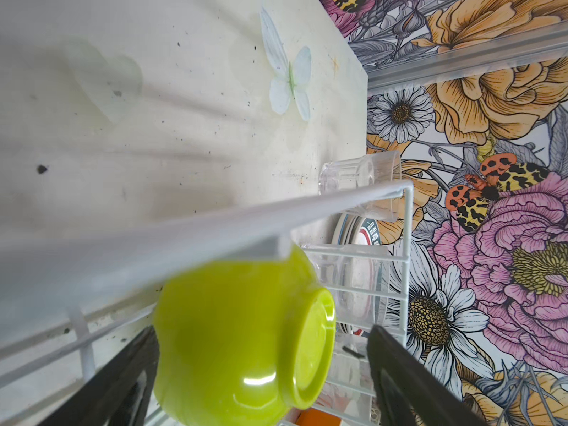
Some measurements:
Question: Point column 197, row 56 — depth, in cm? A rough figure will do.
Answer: 15

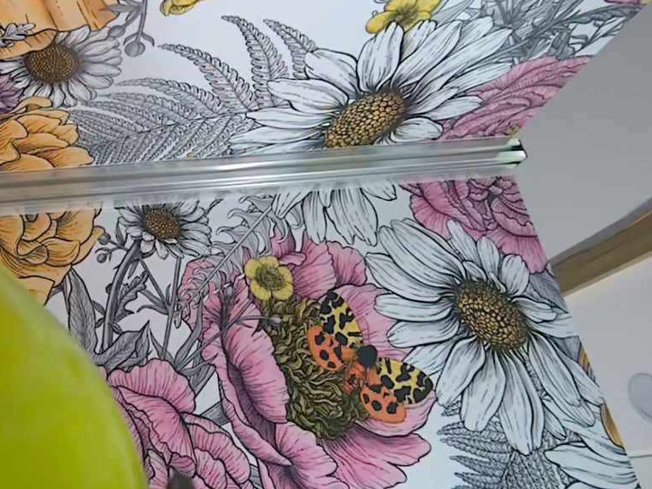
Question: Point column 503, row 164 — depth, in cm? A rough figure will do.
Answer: 93

